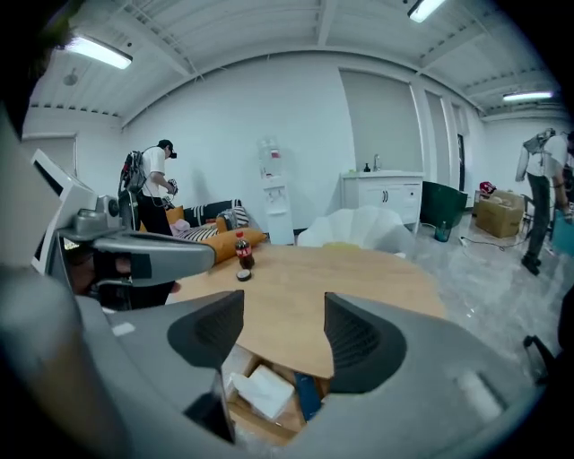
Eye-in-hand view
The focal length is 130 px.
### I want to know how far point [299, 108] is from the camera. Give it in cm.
around 142.2 centimeters

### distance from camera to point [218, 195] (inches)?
around 72.2 inches

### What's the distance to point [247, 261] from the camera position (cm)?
around 52.3 centimeters

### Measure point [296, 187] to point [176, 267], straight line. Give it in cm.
around 177.1 centimeters

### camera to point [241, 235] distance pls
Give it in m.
around 0.507 meters

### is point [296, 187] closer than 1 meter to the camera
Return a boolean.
false

